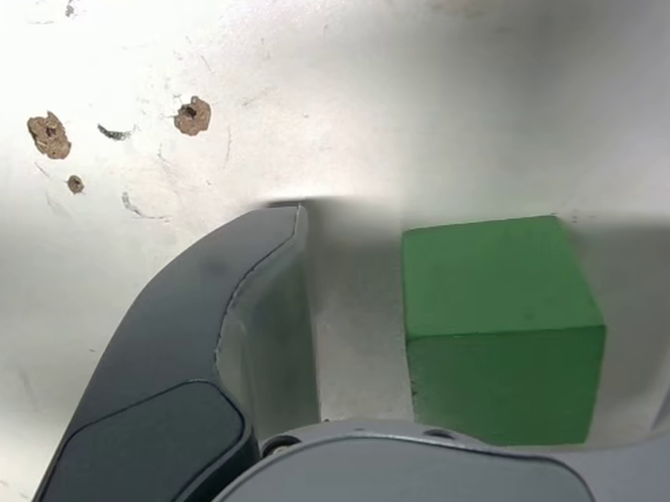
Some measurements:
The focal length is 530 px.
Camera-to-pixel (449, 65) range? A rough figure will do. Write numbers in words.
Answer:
twelve centimetres
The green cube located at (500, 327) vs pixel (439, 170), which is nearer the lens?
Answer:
the green cube located at (500, 327)
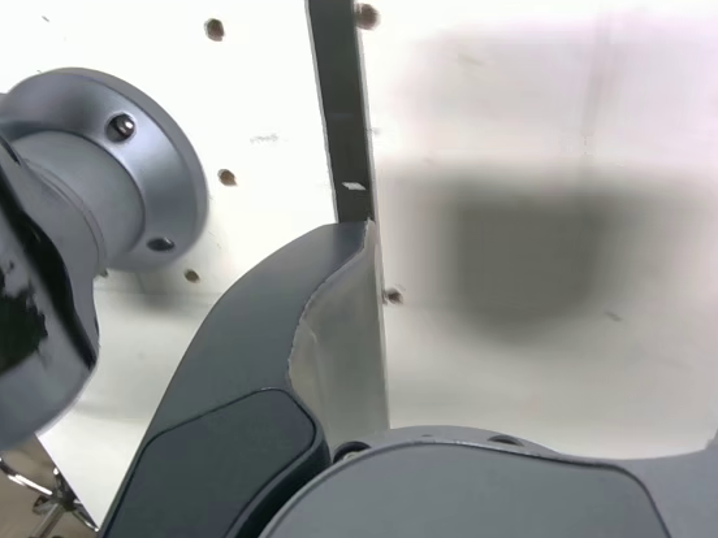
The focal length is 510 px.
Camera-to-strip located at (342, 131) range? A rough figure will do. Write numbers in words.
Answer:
twenty-two centimetres
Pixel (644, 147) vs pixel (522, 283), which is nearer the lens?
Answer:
pixel (644, 147)
